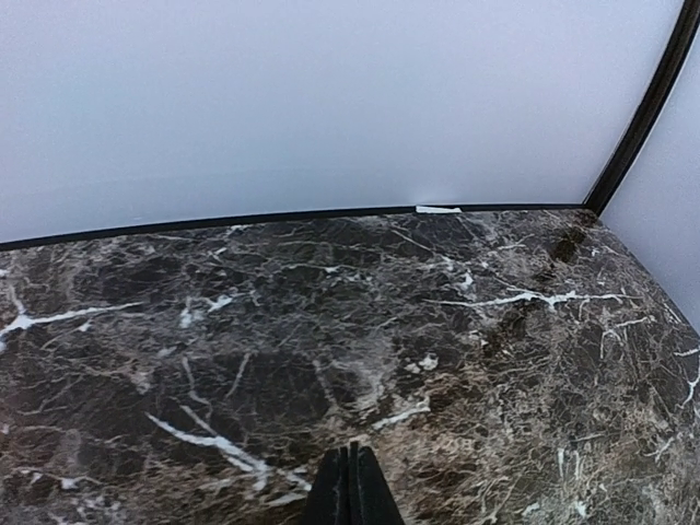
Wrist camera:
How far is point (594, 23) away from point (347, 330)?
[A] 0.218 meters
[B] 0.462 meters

B

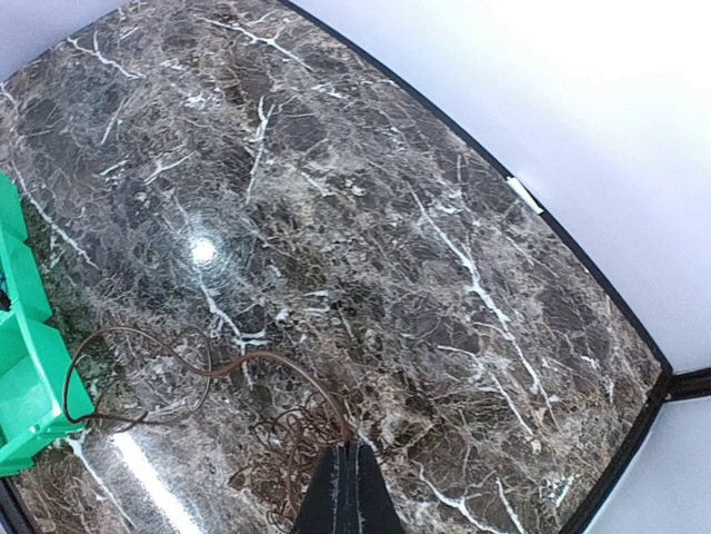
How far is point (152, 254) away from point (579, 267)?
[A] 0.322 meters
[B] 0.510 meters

B

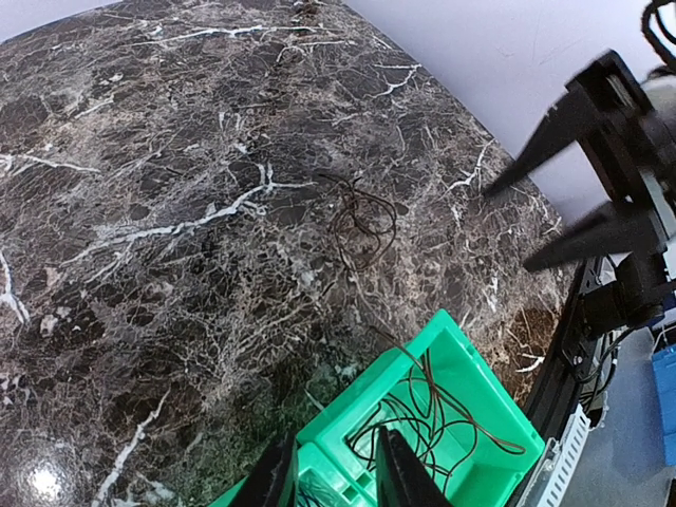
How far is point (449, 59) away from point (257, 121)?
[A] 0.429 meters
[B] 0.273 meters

A

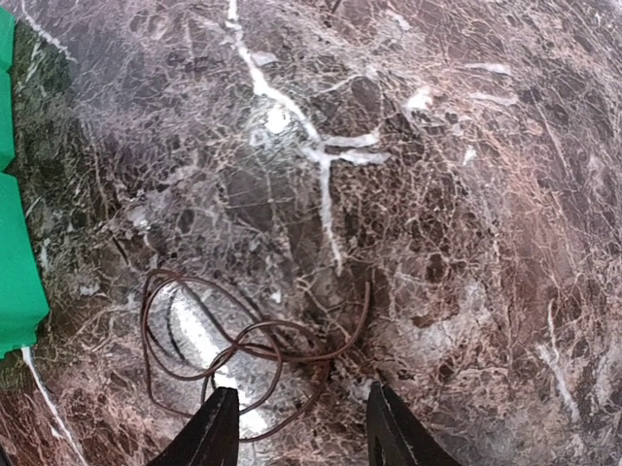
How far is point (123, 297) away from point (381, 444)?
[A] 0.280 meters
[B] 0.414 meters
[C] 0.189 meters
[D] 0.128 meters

D

